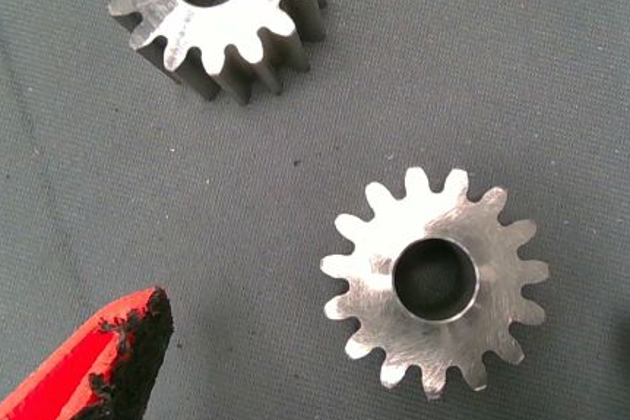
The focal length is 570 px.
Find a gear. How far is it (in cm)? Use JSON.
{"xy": [415, 337], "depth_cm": 9.9}
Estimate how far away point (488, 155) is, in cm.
12.6
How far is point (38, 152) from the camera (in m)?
0.127
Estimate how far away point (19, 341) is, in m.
0.122
